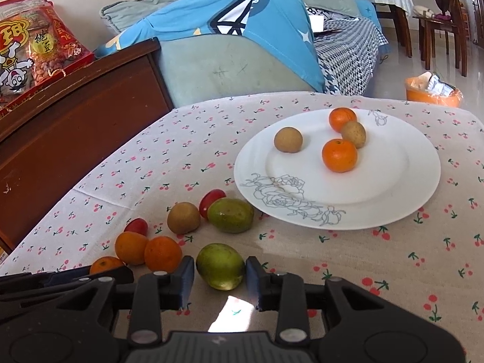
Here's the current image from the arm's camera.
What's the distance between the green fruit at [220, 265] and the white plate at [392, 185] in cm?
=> 15.4 cm
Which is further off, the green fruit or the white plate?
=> the white plate
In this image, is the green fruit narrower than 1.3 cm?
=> no
